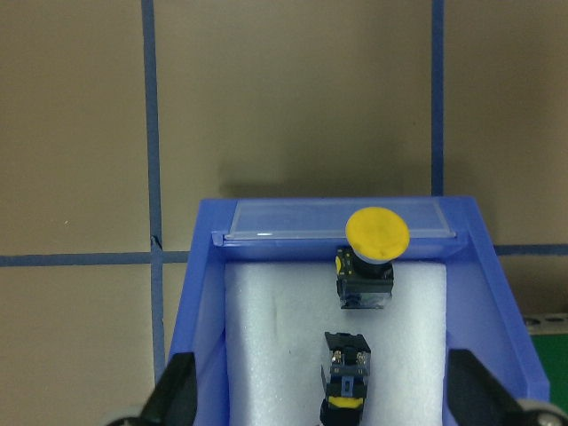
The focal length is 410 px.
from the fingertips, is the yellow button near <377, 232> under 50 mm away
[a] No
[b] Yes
a
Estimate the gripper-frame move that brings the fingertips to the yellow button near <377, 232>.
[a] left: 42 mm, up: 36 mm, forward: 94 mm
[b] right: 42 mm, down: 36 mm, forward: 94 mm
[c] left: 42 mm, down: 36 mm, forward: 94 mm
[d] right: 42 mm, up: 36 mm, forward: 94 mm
d
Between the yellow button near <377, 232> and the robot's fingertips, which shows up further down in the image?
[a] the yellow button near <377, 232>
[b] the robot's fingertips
b
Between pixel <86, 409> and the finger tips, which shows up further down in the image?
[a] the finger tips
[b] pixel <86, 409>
b
